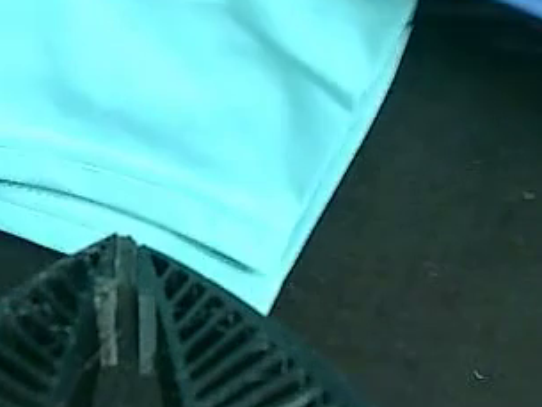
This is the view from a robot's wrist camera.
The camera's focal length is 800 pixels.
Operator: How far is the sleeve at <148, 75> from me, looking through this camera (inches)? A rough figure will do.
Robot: 9 in
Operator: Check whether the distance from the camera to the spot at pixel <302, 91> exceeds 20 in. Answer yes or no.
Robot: No
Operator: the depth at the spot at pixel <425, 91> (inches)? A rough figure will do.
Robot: 10 in
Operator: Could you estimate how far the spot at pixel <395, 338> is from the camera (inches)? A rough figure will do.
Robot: 11 in
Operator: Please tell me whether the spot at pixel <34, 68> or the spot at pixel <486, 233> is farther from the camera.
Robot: The spot at pixel <486, 233>
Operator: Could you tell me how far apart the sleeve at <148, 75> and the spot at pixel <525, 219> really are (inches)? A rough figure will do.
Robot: 5 in
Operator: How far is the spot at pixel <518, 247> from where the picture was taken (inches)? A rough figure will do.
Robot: 10 in
